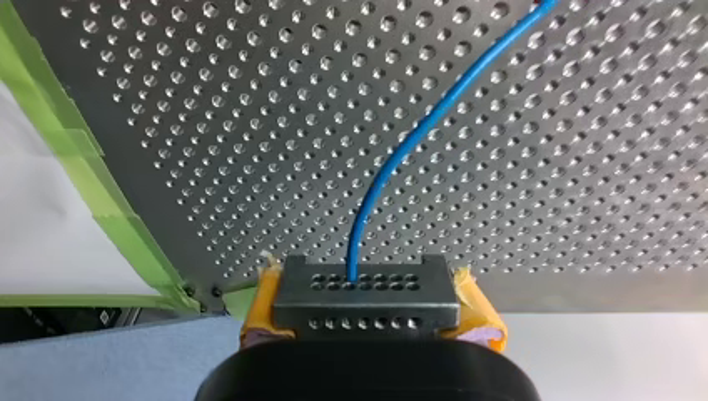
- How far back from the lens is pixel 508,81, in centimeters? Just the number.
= 29.9
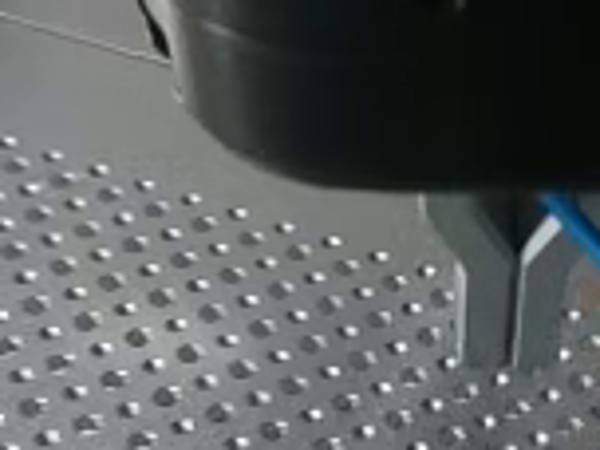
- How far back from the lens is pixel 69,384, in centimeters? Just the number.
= 43.0
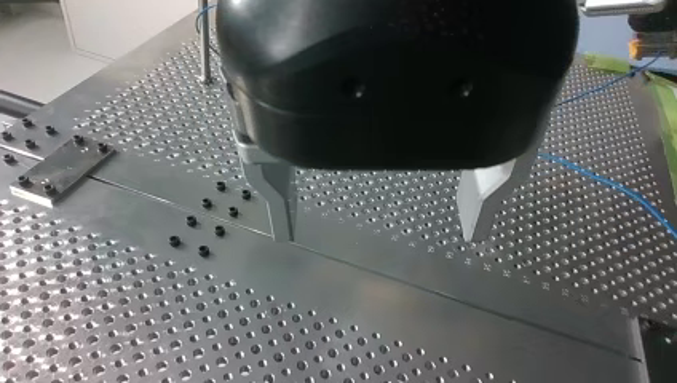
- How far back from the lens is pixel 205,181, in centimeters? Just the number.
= 53.4
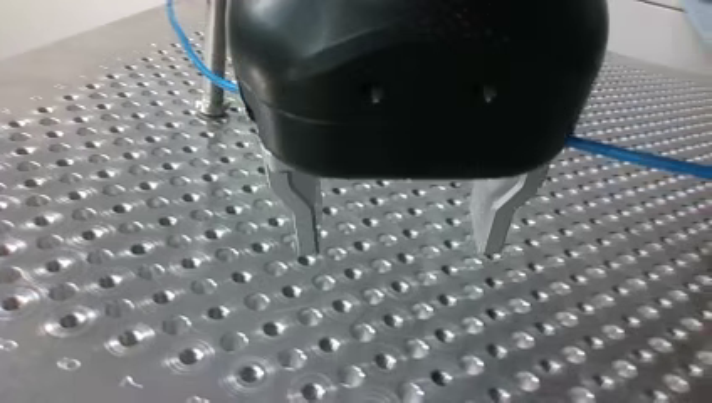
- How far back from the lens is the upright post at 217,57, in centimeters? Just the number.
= 28.5
